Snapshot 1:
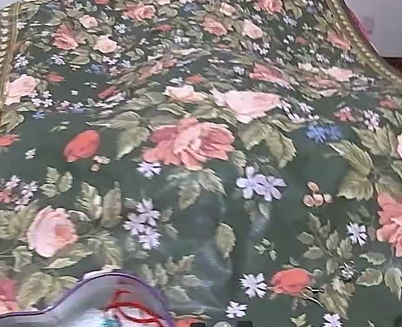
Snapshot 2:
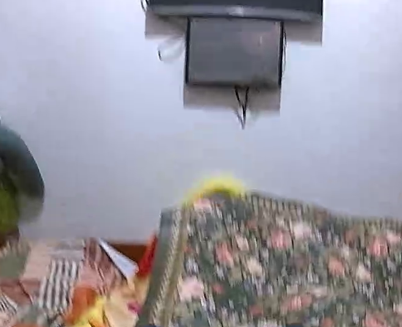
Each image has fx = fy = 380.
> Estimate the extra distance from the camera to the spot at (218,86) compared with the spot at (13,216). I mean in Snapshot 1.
9.5 centimeters
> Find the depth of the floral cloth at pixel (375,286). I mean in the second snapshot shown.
75.0 centimeters
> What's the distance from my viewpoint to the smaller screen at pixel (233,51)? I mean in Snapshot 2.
152.2 centimeters
